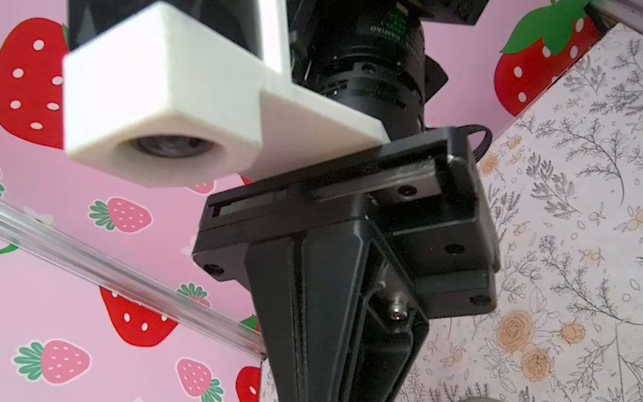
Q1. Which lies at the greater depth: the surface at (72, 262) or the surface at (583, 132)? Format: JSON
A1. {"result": "surface at (72, 262)"}

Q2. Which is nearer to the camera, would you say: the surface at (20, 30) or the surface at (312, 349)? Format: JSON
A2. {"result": "surface at (312, 349)"}

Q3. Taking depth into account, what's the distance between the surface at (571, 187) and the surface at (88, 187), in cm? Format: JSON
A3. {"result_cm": 64.9}

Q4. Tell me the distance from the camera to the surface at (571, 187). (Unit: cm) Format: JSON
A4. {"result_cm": 45.1}

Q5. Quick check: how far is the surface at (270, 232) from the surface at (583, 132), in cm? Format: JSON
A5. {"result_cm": 44.1}

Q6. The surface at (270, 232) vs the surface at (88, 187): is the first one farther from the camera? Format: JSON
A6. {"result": false}

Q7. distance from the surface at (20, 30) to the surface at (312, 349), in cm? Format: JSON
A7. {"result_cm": 61.8}

